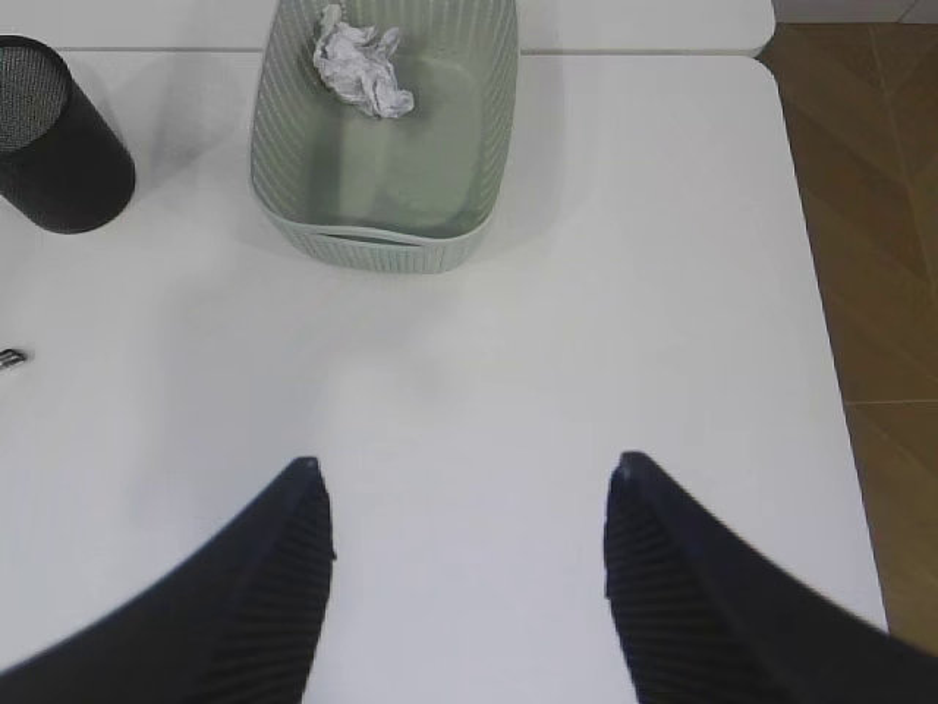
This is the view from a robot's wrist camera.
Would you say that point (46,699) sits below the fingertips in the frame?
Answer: Yes
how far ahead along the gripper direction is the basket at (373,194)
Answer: Approx. 41.3 cm
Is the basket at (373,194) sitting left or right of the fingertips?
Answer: Left
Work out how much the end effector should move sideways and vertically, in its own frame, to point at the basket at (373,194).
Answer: 5.9 cm left and 5.6 cm down
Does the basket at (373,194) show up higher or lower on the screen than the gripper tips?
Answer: Higher
